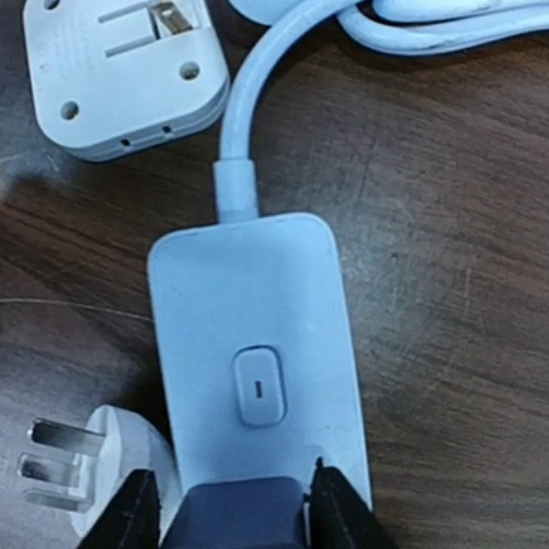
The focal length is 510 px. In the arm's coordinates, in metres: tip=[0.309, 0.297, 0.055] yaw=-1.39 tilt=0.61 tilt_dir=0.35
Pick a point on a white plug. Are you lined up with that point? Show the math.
White plug: at (126, 60)
Going straight down, the gripper lands at: (233, 494)
Gap right in the image ~ -0.031 m
Gap up in the image ~ 0.108 m
Image right, in the arm's axes = (cos(yaw), sin(yaw)) = (cos(-1.39), sin(-1.39)) = (0.180, -0.984)
Image up, in the arm's axes = (-sin(yaw), cos(yaw)) = (0.984, 0.180)
Move = gap right * image right + gap up * image up = -0.031 * (0.180, -0.984) + 0.108 * (0.984, 0.180) = (0.101, 0.050) m
New position = tip + move = (0.309, 0.297) + (0.101, 0.050) = (0.410, 0.347) m
Distance to move = sqrt(0.101**2 + 0.050**2) = 0.113 m
Lined up (within 0.02 m)? 0.113 >= 0.02, so no
